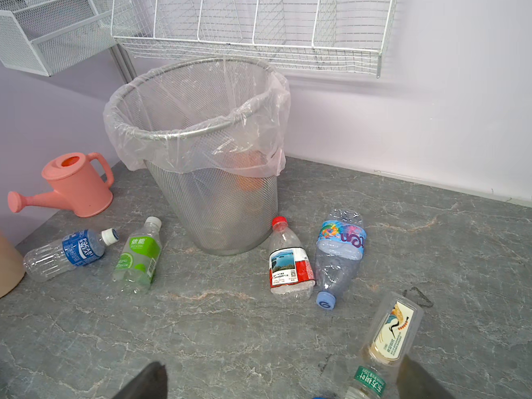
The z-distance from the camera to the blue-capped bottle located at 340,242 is 20.0 inches.
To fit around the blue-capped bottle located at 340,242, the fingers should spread 3.3 inches.
